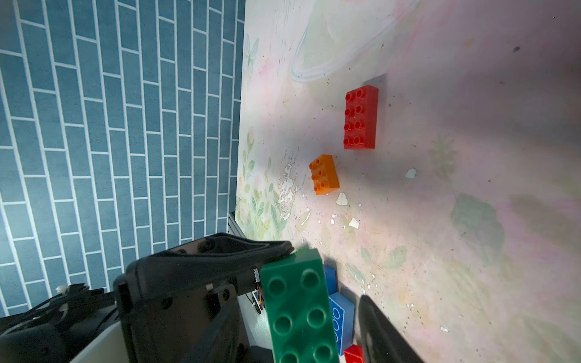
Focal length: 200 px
(1) If the image is revealed gradually from the bottom up, which of the green brick at pixel (297, 306) or the orange brick at pixel (323, 177) appears last? Answer in JSON.
Solution: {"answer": "the orange brick"}
(2) Is `depth(the red studded plastic brick at pixel (362, 97)) - depth(the green brick at pixel (297, 306))` negative or positive? Answer in JSON.
Solution: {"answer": "positive"}
(3) Coming at the red studded plastic brick at pixel (362, 97) from the side nearest the gripper: is that from the left or right in the image? Answer in JSON.
Solution: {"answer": "left"}
